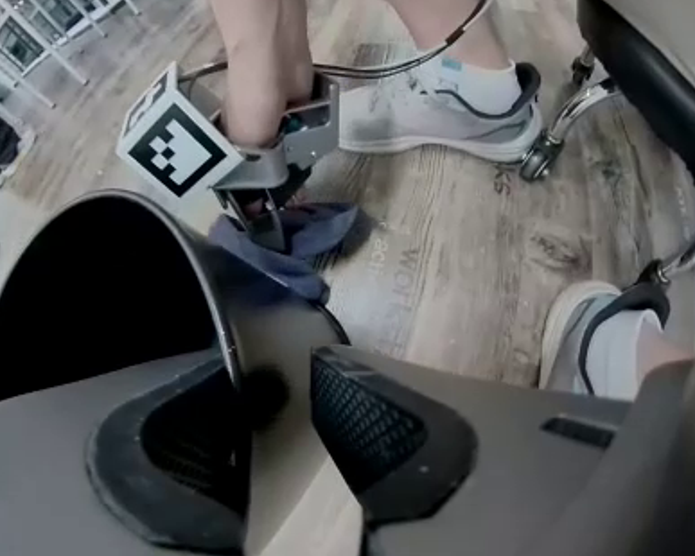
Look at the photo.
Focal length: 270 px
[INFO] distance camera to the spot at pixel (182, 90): 122 mm
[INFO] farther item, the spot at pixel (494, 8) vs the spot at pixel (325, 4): the spot at pixel (325, 4)
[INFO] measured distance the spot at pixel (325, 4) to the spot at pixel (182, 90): 680 mm
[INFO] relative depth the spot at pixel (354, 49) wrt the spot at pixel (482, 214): 102 mm
